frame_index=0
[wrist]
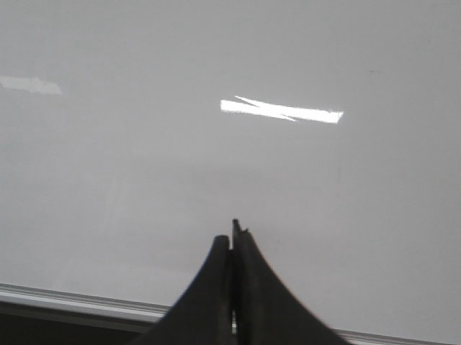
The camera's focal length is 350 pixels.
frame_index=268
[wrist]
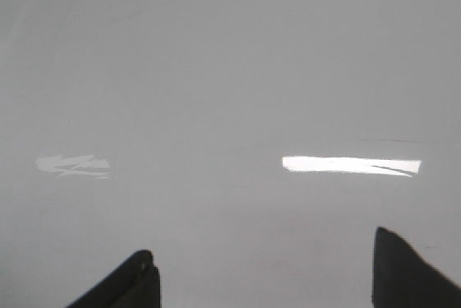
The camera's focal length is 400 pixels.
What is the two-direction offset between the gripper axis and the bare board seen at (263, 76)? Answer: That's 0.2 cm left and 1.1 cm up.
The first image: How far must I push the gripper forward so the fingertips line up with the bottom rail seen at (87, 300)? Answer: 18.9 cm in the pointing direction.
